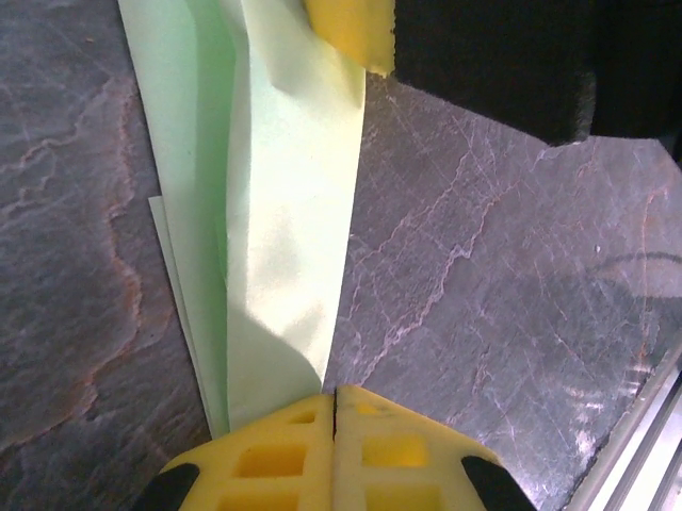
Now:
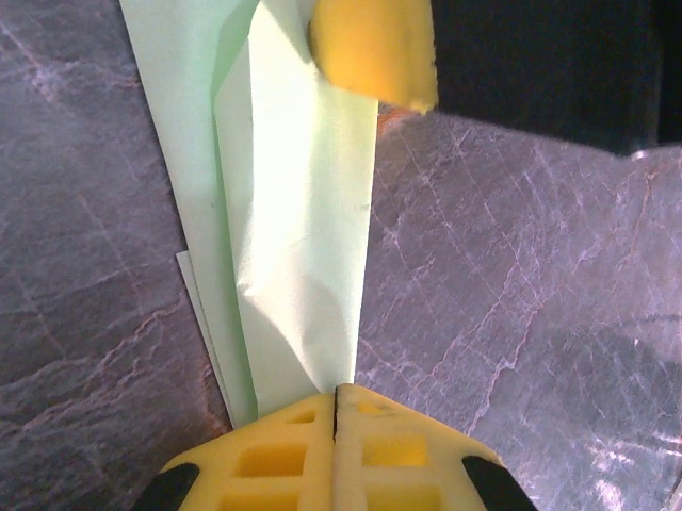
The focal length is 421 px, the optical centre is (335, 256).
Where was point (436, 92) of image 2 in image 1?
moved
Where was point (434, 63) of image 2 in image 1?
moved
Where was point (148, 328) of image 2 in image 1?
[37, 156]
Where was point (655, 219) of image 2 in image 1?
hidden
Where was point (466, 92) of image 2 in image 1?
moved
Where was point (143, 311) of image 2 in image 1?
[29, 136]
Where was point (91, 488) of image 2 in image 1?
out of view
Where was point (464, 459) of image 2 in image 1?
on the gripper
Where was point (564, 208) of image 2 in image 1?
hidden
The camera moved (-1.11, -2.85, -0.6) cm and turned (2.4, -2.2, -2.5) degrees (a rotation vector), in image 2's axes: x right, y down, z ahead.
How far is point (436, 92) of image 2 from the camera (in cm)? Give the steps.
In image 1: it moved, so can't triangulate
Depth ≈ 7.2 cm
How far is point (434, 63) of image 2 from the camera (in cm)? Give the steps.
In image 1: it moved, so can't triangulate
Depth ≈ 7.1 cm
